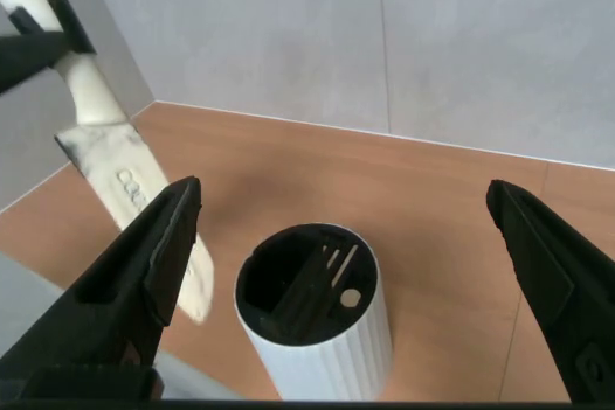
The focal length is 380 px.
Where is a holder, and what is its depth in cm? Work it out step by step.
Location: (319, 322)
Edge pixels: (243, 325), (384, 305)
Size in the image = √((384 - 243)² + (325 - 305)²) = 142 px
Physical size ≈ 13.8 cm
Distance = focal length × physical size / size in the image = 380 × 13.8 / 142 = 36.9 cm
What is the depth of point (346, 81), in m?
0.834
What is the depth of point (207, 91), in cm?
111.1
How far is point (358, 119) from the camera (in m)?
0.895
